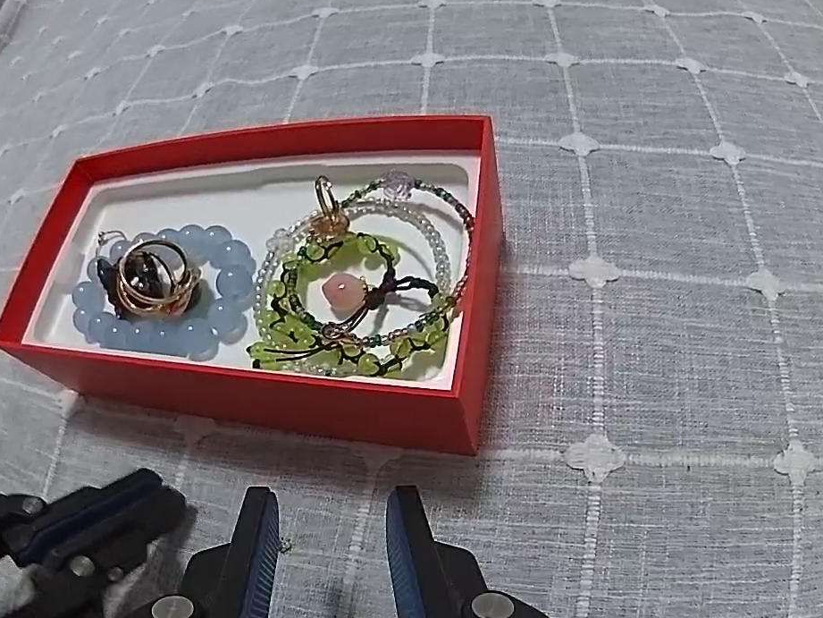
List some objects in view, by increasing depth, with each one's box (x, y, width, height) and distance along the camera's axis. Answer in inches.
1. green bead bracelet: [248, 233, 210, 144]; 6.6 in
2. gold ring: [308, 175, 41, 66]; 6.9 in
3. blue bead bracelet: [71, 224, 185, 137]; 7.0 in
4. gold ring: [112, 237, 89, 80]; 7.3 in

